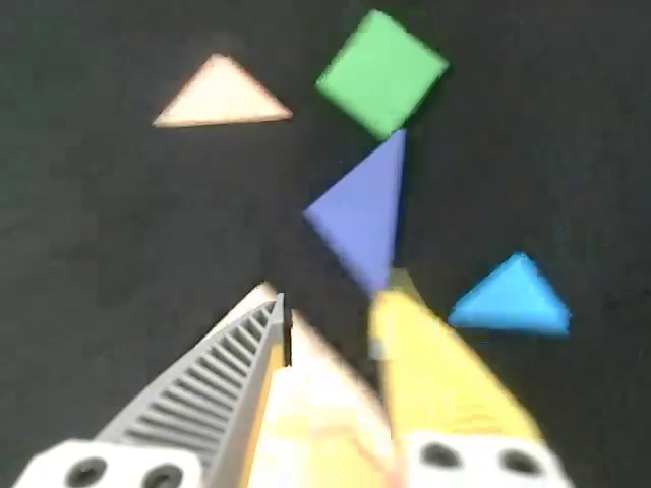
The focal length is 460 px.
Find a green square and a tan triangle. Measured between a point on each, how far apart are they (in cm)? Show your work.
Green square: pixel (381, 71), depth ~ 17.0 cm
Tan triangle: pixel (219, 97), depth ~ 18.0 cm
Offset across the image ~ 6.2 cm
Depth offset = 18.0 - 17.0 = 1.0 cm
Total distance = sqrt(offset across the image**2 + depth offset**2) = sqrt(6.2**2 + 1.0**2) = 6.3 cm
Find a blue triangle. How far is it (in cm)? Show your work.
Pixel: (509, 301)
Opposite edges: (508, 330), (515, 252)
Size in the image = sqrt((515 - 508)**2 + (330 - 252)**2) = 78 px
True size ~ 3.1 cm
Depth = focal length * true size / size in the image = 460 * 3.1 / 78 = 18.3 cm
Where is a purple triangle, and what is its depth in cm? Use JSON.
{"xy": [361, 214], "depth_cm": 17.9}
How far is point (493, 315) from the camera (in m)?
0.181
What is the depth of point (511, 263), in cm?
18.0
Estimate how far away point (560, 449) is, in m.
0.183
